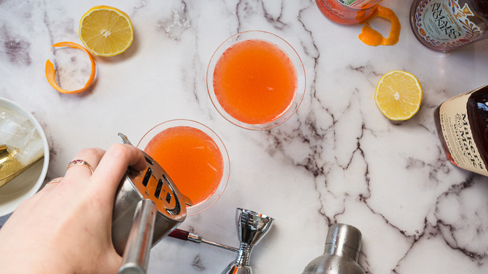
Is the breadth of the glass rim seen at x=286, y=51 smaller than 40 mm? No.
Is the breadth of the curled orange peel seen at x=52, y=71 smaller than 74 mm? Yes.
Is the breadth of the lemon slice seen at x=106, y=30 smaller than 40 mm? No.
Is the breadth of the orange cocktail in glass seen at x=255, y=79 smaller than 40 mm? No.
